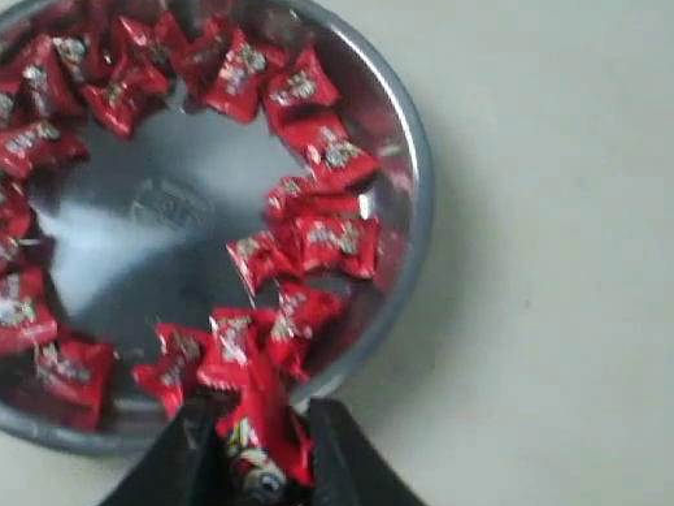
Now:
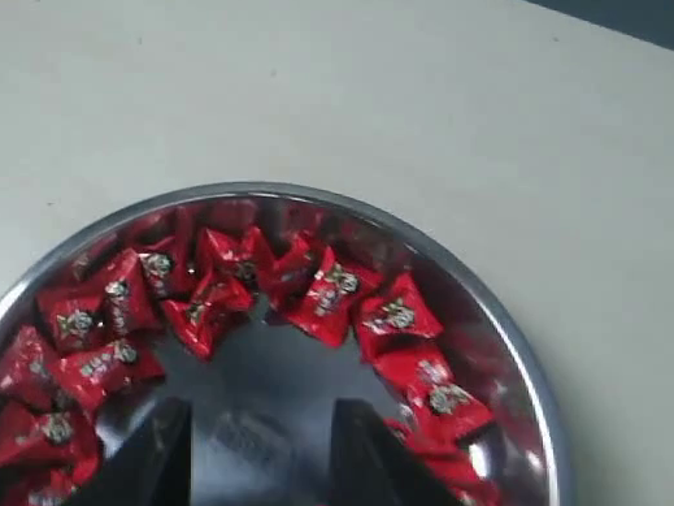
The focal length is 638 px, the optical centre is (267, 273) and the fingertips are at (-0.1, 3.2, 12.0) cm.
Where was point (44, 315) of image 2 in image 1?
out of view
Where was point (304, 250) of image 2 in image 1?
[216, 33]
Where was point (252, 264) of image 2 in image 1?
[165, 48]
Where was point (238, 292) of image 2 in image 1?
[153, 75]
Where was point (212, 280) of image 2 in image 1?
[127, 64]
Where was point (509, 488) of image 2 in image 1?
[386, 219]
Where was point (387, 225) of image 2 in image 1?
[292, 1]
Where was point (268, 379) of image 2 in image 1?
[185, 153]
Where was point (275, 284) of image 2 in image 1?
[188, 65]
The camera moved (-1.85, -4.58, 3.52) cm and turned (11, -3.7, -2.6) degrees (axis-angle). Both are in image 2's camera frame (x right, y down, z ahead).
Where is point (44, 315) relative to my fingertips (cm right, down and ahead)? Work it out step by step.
Match in image 1: out of view, so can't triangulate
Estimated depth: about 27.7 cm
Right of the camera = (x - centre x) * depth / focal length = (44 - 267) * 27.7 / 638 = -9.7 cm
Down from the camera = (y - centre y) * depth / focal length = (315 - 273) * 27.7 / 638 = 1.8 cm
From the fingertips = (right, down, depth) - fingertips = (-9.7, 1.8, 27.7) - (-0.1, 3.2, 12.0) = (-9.6, -1.4, 15.7) cm
Between the fingers? no
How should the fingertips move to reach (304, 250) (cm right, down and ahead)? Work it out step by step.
Match in image 1: (216, 33)
Lens distortion: small
Without the rotation = (216, 33) rotated by (-11, 3.7, 2.6) degrees = (267, 164)
Shift in y = 164 - 250 = -86 px
Pixels from centre = 164 - 273 = -109 px
Depth = (focal length * move down - pixels from centre * move ahead) / shift = (638 * (-4.58) - (-109) * 3.52) / (-86) = (-2922.04 - (-383.68)) / (-86) = -2538.36 / (-86) = 29.5 cm
Right of the camera = (x - centre x) * depth / focal length = (304 - 267) * 29.5 / 638 = 1.7 cm
Down from the camera = (y - centre y) * depth / focal length = (250 - 273) * 29.5 / 638 = -1.1 cm
From the fingertips = (right, down, depth) - fingertips = (1.7, -1.1, 29.5) - (-0.1, 3.2, 12.0) = (1.8, -4.3, 17.5) cm
Between the fingers? no
